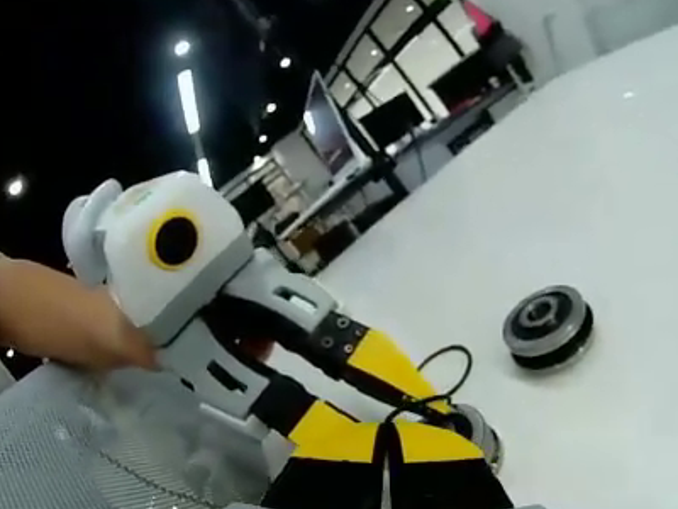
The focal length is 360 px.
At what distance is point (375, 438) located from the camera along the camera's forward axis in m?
0.089

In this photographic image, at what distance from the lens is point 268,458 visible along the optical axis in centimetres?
23.0

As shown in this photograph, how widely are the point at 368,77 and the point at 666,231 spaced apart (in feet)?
15.075

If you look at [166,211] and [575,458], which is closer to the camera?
[575,458]

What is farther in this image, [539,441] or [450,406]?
[450,406]

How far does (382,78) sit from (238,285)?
445.3cm

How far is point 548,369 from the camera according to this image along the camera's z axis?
13.5 cm

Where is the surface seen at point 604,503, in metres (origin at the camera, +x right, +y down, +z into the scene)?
(0.077, 0.079, 0.067)

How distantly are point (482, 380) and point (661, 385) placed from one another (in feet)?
0.300

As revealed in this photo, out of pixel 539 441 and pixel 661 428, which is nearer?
pixel 661 428

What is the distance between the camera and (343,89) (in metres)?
4.488

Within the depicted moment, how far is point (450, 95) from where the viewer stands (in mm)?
2923

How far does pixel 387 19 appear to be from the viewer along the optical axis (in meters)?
3.317

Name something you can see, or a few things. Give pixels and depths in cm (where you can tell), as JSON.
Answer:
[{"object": "thin black rubber ring", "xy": [438, 365]}, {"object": "held wheel", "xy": [485, 433], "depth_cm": 11.6}]

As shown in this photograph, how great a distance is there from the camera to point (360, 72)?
4.195 metres

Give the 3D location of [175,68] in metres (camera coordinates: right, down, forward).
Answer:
(-1.487, -1.578, 2.600)

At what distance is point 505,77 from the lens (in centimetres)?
211.9

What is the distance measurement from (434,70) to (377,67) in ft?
2.833
